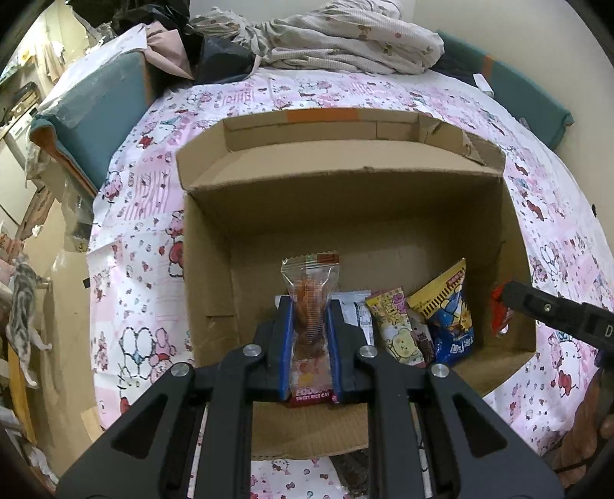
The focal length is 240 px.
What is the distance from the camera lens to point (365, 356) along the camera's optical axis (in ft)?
0.246

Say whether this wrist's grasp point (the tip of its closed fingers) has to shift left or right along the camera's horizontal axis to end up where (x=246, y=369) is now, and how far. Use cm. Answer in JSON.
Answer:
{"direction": "left", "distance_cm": 2.0}

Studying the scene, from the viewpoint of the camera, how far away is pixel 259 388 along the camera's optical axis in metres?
0.066

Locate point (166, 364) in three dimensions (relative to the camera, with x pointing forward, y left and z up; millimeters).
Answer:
(202, 156, -130)

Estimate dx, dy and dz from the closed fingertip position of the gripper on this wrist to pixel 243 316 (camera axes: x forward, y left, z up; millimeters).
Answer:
(88, 64, -34)

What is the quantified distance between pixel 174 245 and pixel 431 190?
0.985 ft

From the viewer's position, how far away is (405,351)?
0.638 ft

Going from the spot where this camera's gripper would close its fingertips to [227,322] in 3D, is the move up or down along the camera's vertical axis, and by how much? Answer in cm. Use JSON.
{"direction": "down", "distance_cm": 3.1}

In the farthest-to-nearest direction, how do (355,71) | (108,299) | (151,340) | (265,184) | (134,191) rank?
(355,71) → (134,191) → (108,299) → (151,340) → (265,184)

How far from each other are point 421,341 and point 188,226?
23.3 centimetres

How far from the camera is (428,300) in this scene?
0.207m

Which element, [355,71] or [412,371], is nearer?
[412,371]

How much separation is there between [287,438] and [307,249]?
0.575 feet

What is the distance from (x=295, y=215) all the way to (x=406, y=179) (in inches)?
3.88

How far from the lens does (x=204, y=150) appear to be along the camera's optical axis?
0.619ft

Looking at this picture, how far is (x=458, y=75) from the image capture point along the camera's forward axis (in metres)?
0.737

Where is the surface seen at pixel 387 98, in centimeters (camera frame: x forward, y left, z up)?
(51.0, -20.6, 38.9)

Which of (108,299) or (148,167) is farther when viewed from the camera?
(148,167)

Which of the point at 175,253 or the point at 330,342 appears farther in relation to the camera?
the point at 175,253

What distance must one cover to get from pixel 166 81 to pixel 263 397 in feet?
3.159

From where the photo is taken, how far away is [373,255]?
242mm

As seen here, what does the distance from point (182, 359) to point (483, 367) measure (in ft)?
1.020

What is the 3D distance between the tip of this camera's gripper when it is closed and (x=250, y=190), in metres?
0.085

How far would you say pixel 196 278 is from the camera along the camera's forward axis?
0.138 metres

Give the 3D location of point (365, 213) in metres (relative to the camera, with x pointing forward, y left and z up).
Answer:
(0.223, -0.055, 0.031)

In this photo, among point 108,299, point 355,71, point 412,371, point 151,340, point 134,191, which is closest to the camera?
point 412,371

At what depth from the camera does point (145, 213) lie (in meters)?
0.302
